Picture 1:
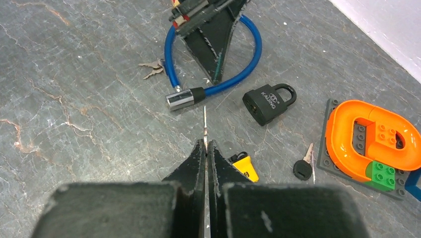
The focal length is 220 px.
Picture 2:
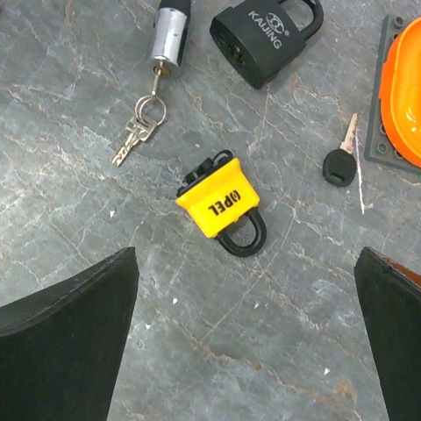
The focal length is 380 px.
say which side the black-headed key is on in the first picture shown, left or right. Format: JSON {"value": "right"}
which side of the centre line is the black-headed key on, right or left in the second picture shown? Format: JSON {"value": "right"}
